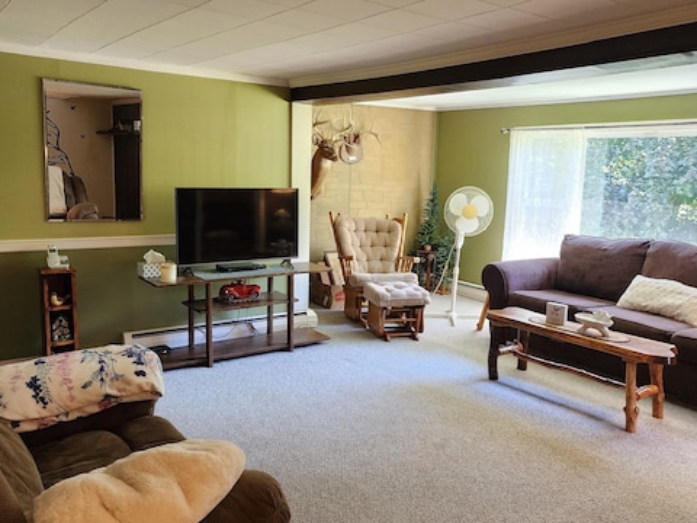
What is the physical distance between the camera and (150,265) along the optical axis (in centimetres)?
446

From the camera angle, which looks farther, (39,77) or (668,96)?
(668,96)

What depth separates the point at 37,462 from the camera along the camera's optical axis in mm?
2036

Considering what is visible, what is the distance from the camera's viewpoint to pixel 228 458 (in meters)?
1.46

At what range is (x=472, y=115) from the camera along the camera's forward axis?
23.1 ft

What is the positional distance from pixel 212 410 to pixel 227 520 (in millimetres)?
2370

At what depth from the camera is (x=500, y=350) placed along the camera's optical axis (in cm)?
428

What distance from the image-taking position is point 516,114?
21.4ft

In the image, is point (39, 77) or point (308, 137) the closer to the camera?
point (39, 77)

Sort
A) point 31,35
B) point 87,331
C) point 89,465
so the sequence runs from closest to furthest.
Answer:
point 89,465
point 31,35
point 87,331

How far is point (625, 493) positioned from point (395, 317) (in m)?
2.93

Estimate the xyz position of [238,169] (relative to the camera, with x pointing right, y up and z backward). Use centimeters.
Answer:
(-91, 76, -513)

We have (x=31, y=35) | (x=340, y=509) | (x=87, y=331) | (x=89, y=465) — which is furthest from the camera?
(x=87, y=331)

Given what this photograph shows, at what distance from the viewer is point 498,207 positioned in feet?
22.1

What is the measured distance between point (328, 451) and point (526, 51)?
7.94 feet

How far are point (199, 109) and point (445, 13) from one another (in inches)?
100

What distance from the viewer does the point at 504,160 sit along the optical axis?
667 cm

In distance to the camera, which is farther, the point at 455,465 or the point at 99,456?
the point at 455,465

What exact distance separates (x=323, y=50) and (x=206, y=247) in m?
1.70

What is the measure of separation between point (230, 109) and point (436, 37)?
2.17m

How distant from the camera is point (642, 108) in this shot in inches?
213

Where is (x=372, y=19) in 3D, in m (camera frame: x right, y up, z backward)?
(0.12, 1.20, -3.06)

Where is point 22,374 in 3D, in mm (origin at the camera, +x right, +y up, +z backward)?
(-1184, -409, -2266)
